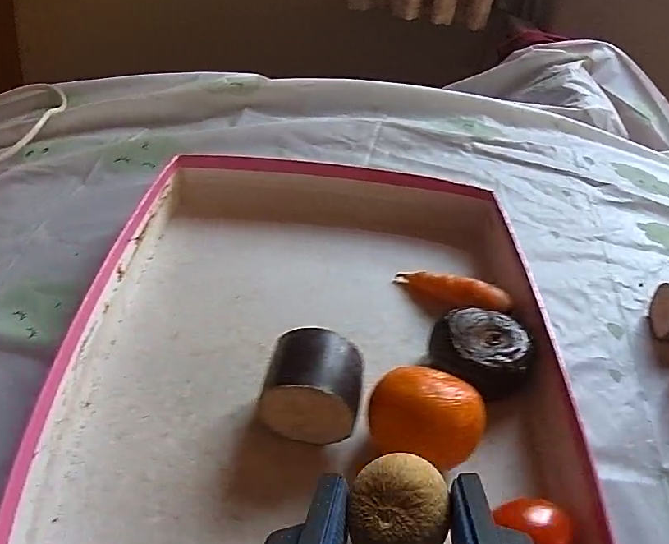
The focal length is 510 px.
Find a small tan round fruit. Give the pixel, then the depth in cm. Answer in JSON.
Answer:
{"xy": [399, 512], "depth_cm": 9.8}

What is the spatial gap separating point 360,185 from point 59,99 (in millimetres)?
342

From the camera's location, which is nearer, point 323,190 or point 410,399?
point 410,399

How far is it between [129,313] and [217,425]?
2.97 inches

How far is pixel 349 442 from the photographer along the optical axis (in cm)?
17.9

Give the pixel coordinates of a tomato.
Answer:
(537, 526)

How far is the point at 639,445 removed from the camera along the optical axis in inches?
7.36

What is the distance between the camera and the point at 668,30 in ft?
2.705

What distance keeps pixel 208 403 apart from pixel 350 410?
0.061 m

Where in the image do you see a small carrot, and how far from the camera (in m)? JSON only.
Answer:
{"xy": [455, 290], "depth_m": 0.233}

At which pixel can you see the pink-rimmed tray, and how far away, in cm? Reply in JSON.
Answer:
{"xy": [98, 306], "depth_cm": 19.4}

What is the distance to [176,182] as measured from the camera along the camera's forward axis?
0.915 ft

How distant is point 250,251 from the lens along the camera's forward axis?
0.857ft

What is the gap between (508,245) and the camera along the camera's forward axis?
0.248m

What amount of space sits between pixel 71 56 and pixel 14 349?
4.860ft

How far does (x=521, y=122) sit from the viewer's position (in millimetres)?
434

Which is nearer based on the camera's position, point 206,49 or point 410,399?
point 410,399

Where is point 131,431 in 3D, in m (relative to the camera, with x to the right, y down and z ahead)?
(-0.078, 0.057, 0.174)

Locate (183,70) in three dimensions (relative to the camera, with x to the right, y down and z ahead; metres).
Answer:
(-0.428, -0.571, 1.296)

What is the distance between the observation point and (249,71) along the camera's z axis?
1.270m

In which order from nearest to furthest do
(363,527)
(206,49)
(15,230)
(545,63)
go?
(363,527)
(15,230)
(545,63)
(206,49)
